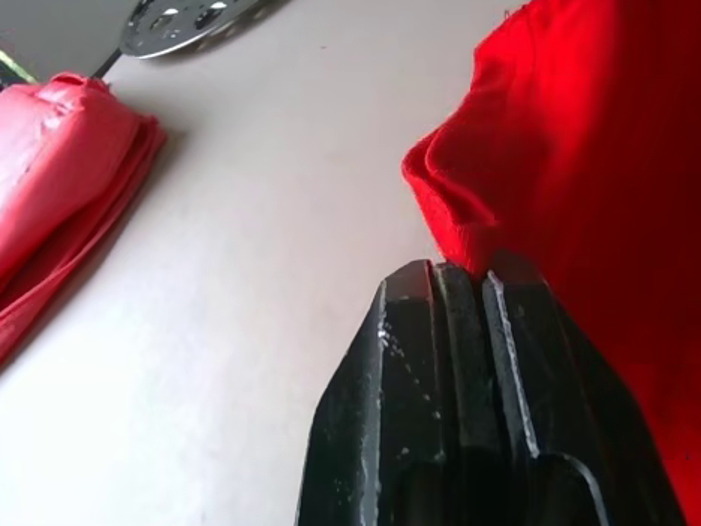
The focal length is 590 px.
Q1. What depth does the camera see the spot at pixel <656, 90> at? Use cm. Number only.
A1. 14.2

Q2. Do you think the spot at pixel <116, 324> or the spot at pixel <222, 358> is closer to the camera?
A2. spot at pixel <222, 358>

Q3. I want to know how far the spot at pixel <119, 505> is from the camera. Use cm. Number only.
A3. 19.1

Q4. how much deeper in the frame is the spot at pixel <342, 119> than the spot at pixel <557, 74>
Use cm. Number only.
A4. 11.3

